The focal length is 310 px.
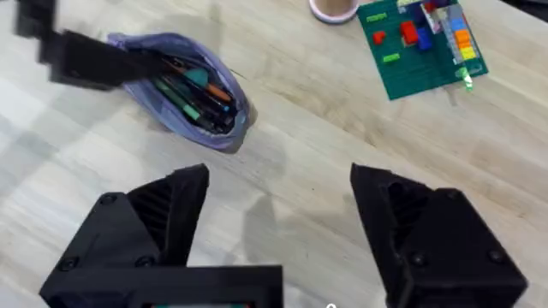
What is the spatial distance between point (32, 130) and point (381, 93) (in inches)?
20.32

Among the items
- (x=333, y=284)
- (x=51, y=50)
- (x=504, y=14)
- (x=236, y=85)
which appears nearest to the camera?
(x=51, y=50)

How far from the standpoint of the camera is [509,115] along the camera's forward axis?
46.5 centimetres

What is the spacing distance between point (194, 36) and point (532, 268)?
1.921 feet

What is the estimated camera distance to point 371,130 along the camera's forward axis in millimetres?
459

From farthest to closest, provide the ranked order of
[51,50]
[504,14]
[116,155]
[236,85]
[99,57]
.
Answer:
[504,14] → [116,155] → [236,85] → [99,57] → [51,50]

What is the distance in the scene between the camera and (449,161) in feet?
1.48

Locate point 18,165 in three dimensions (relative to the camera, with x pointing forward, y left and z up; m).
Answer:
(0.447, 0.371, -0.022)

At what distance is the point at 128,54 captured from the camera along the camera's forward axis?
31.8 centimetres

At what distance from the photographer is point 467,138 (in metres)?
0.46

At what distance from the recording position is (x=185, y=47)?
37.8 centimetres

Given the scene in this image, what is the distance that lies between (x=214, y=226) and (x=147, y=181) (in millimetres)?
115

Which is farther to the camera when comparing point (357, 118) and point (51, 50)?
point (357, 118)

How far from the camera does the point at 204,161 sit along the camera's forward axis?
0.45m

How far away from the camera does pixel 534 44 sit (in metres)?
0.49

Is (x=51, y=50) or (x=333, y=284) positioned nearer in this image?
(x=51, y=50)

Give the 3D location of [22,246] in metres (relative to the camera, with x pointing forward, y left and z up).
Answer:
(0.427, 0.349, -0.133)

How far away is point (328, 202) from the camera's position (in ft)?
1.45

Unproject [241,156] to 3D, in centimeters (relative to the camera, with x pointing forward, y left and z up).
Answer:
(45.1, 5.2, -1.0)

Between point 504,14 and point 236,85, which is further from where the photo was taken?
point 504,14

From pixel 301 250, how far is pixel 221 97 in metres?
0.24

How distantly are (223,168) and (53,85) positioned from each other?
0.29m

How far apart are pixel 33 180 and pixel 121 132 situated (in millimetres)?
137
